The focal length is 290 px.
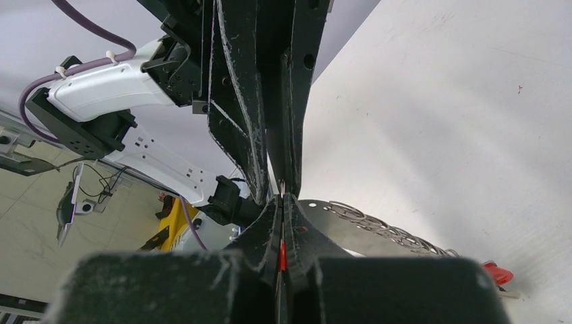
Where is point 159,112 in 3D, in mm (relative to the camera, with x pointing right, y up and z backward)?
(-350, 144, -801)

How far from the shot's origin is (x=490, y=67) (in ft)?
1.227

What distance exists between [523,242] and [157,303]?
330 millimetres

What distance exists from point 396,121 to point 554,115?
19.9cm

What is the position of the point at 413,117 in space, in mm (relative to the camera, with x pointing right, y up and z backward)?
(194, 72, -441)

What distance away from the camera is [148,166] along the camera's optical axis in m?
0.516

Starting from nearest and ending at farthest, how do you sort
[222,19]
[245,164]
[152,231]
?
1. [222,19]
2. [245,164]
3. [152,231]

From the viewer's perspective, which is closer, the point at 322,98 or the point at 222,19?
the point at 222,19

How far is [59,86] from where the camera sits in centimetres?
35.5

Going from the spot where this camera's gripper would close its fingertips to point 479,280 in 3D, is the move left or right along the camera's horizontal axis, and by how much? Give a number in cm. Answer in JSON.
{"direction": "right", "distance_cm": 2.2}

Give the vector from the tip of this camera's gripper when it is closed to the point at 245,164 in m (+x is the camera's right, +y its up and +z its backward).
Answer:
(-0.025, 0.018, -0.037)

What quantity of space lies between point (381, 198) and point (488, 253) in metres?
0.155

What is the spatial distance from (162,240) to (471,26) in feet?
9.649

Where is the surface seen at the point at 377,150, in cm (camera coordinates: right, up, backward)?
(14.7, 2.2, -47.0)

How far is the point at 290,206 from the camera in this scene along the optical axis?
11.8 cm

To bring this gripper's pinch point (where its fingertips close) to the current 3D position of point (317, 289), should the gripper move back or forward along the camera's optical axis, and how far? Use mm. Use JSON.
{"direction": "back", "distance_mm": 117}

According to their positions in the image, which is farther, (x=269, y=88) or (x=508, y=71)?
(x=508, y=71)

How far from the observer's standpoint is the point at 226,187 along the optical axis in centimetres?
65.5

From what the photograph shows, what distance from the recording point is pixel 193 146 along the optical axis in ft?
2.884

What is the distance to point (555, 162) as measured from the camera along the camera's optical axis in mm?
271

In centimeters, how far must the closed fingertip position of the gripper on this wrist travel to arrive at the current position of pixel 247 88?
6.6

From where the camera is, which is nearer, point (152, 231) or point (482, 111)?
point (482, 111)

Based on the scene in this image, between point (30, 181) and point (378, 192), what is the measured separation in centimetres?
328.0

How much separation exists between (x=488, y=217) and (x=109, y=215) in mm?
3322

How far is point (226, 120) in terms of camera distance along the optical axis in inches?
8.00

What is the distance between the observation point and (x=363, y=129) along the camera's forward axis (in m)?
0.525

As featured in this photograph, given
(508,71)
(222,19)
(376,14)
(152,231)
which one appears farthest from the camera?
(152,231)
